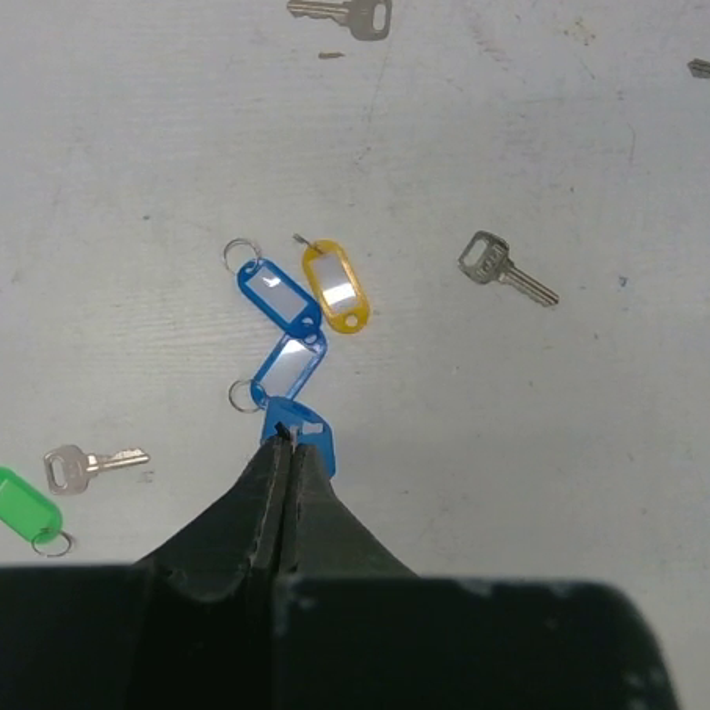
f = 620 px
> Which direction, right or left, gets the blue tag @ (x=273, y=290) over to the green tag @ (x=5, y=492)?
left
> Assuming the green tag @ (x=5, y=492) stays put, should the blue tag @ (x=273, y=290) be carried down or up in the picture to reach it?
down
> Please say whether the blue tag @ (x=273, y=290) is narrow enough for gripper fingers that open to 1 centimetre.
no
